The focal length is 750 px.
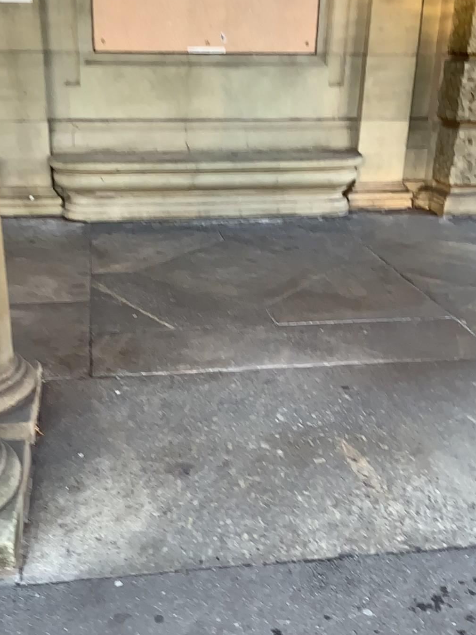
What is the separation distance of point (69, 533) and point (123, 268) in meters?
2.75

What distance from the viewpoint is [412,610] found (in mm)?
2094

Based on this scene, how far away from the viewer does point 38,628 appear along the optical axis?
1.98 m

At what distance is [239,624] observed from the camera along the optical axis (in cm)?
202

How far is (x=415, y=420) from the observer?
3.08 m

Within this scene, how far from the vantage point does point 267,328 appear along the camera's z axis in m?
3.90

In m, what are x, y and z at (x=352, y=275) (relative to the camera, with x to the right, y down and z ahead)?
(0.73, -0.27, 4.83)

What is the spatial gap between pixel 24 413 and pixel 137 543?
2.38ft

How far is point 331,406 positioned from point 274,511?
2.54ft

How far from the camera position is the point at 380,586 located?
218 centimetres

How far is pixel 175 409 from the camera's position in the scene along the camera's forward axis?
10.1ft

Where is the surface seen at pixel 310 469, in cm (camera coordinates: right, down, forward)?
(26, 55, 273)

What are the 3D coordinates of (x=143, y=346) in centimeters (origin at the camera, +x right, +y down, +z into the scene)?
(-46, 14, 365)

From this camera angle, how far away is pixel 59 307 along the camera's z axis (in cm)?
416

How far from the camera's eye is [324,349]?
3673 millimetres

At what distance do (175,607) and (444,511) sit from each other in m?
0.98
